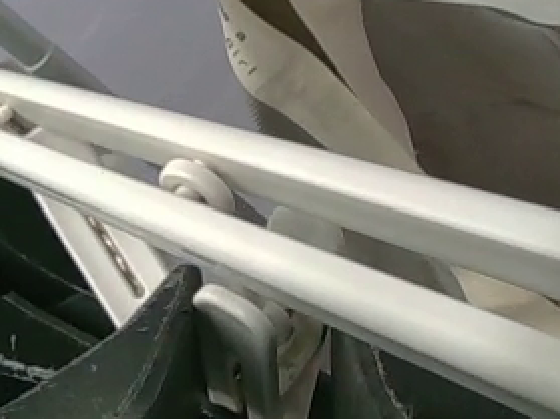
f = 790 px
Operator: I want to know how far the spot at pixel (65, 181) is from the camera. I need it in mm. A rough figure will do. Just the number.
Robot: 144
Operator: Please tell me the depth of the spot at pixel (29, 39) as seen from the camera. I need it in mm. A rough figure will do. Just the number.
Robot: 430
Operator: Which of the spot at pixel (217, 251) and the spot at pixel (179, 95) is at the greater distance from the camera?
Robot: spot at pixel (179, 95)
Operator: How far away does the spot at pixel (402, 189) sit from the point where this was shot? I need it in mm. A rough figure will do. Just the number.
Robot: 106
Operator: Pick the nearer of the spot at pixel (352, 393) and the spot at pixel (33, 151).
Robot: spot at pixel (352, 393)
Operator: How distant is the spot at pixel (29, 39) from the spot at pixel (352, 393)? I need it in mm. A rough figure will do. Just the number.
Robot: 379
